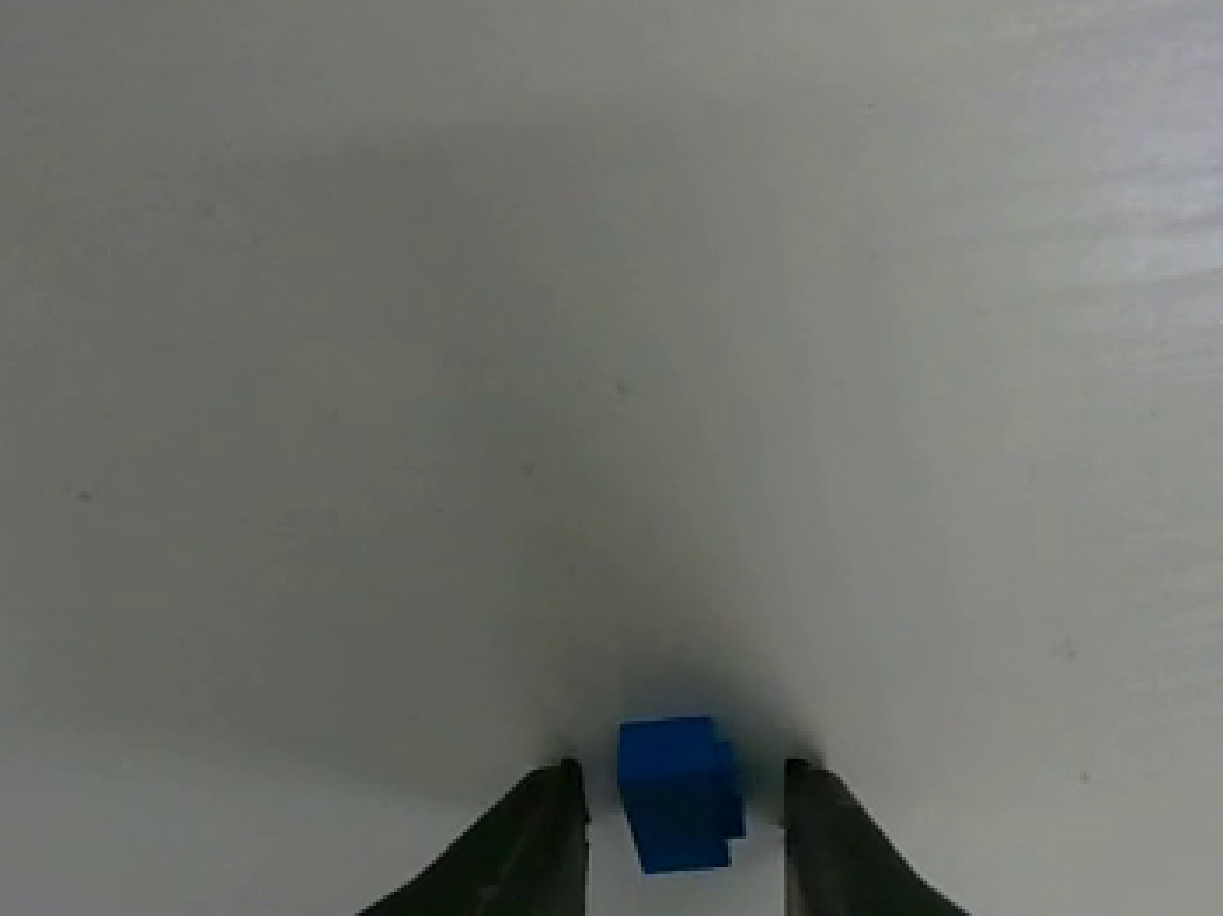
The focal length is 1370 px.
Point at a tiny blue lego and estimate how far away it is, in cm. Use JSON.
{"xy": [677, 778], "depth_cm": 13.7}
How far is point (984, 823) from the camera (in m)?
0.15
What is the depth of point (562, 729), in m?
0.14
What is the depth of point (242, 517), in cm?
12.4
